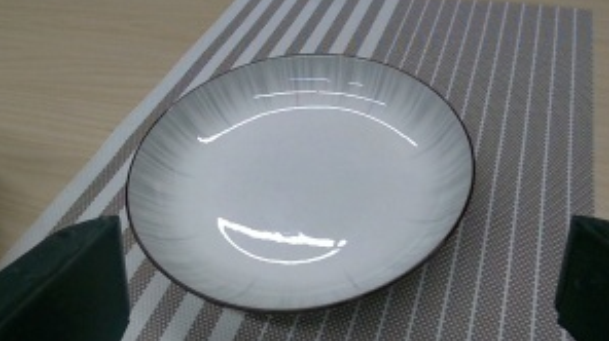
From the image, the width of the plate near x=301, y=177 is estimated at 17.7 centimeters.
